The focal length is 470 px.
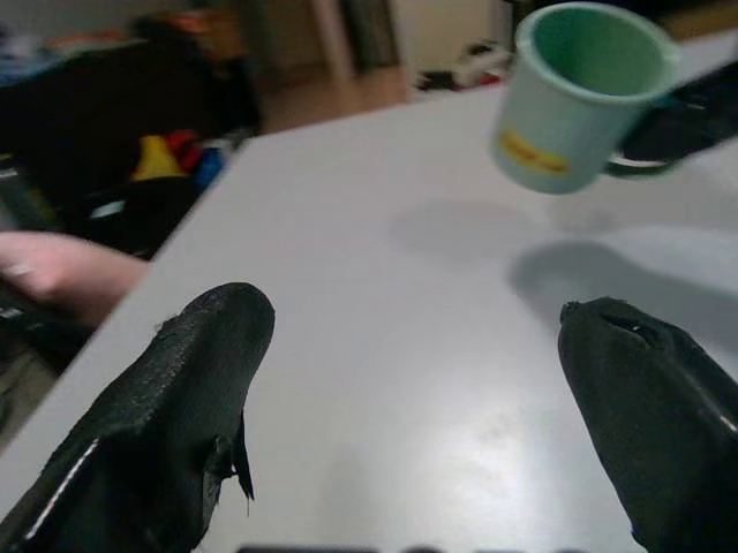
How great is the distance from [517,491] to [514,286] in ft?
0.449

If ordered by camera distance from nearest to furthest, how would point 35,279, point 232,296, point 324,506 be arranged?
point 232,296 < point 324,506 < point 35,279

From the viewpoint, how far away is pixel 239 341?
84mm

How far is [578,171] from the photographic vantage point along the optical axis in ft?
0.891

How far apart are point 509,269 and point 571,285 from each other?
4.1 cm

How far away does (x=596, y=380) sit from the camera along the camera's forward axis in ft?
0.284

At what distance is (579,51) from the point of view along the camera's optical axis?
274 millimetres

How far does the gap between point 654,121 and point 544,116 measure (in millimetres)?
55

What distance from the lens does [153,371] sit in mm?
66

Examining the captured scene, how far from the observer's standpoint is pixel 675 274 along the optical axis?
0.876 ft

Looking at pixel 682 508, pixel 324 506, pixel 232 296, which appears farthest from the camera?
pixel 324 506

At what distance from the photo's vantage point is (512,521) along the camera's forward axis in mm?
178

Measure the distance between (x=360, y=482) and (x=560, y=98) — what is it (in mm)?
207

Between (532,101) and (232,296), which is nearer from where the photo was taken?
(232,296)

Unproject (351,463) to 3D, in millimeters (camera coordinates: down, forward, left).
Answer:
(87, 217, 11)

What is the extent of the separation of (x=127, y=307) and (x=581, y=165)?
36.5cm

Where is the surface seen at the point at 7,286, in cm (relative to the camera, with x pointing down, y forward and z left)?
(1.4, 62.5, 49.0)

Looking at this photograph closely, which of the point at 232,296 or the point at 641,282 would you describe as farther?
the point at 641,282

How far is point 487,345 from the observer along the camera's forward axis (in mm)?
259

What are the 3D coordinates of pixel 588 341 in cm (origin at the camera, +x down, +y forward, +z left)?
(1.3, 8.9, -4.1)

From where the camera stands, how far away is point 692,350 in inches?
2.75

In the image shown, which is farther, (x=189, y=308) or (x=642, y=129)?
(x=642, y=129)

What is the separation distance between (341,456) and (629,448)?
165 mm
